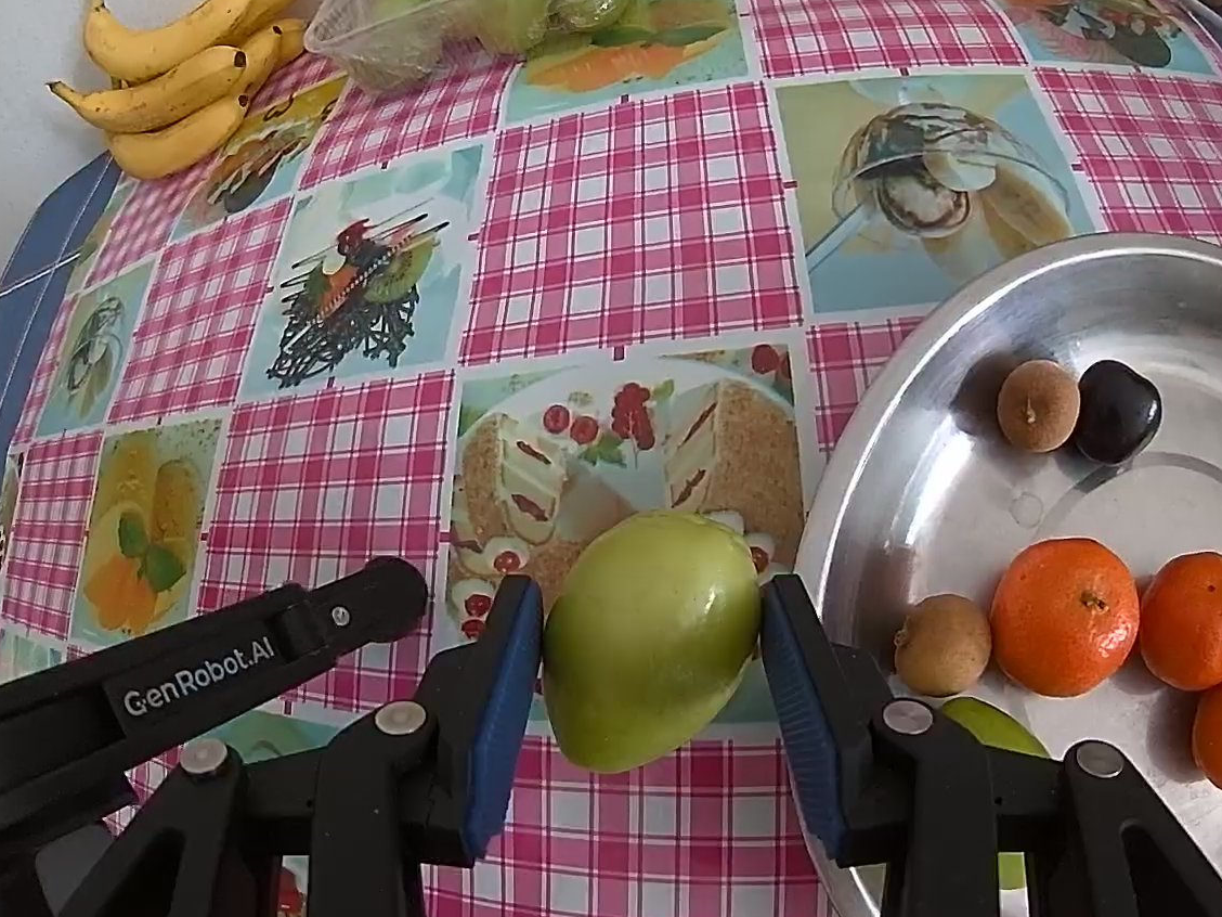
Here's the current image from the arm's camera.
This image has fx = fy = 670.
If a radar at the camera scanned the scene, which of the green fruit at [657, 615] or the brown fruit at [1036, 399] would give the shorter echo delay?
(a) the brown fruit (b) the green fruit
b
If you read the image row by row starting at the top edge, which of the brown fruit at [1036, 399] or the green fruit at [657, 615] comes up first?
(a) the green fruit (b) the brown fruit
b
Viewed upside down, would the brown fruit at [1036, 399] look lower in the photo than the green fruit at [657, 615]?
(a) yes (b) no
a
Considering only the brown fruit at [1036, 399] and the green fruit at [657, 615], is the brown fruit at [1036, 399] in the foreground or the background?
(a) the foreground (b) the background
b
